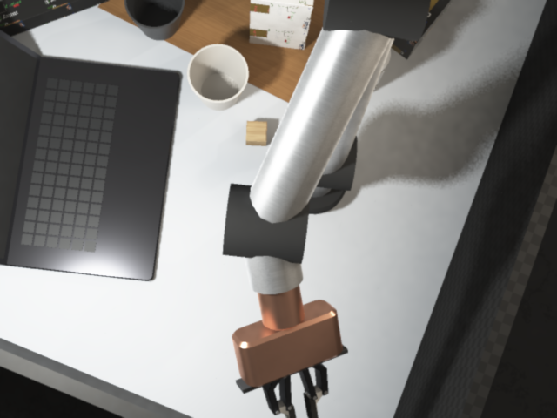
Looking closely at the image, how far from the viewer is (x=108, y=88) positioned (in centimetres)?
130.9

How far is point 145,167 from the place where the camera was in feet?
4.237

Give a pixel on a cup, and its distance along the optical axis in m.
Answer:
(156, 16), 1.341 m

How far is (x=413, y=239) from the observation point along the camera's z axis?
4.276 ft

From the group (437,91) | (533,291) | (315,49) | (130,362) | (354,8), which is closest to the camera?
(354,8)

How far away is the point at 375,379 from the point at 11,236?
590mm

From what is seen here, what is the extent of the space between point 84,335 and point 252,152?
0.379 meters

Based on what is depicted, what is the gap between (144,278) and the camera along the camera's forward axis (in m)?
1.262

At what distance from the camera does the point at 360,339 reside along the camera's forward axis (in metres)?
1.273

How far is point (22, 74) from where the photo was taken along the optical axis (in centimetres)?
127.2

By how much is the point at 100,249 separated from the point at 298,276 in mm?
468

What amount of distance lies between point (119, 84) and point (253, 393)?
1.705 ft

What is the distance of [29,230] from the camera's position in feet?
4.154

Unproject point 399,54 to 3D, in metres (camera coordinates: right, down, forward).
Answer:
(0.196, -0.250, 1.353)

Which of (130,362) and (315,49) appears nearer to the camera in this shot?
(315,49)

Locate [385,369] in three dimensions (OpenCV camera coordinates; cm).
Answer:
(16.3, 24.3, 126.7)

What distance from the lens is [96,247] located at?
1267 mm

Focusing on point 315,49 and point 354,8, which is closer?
point 354,8
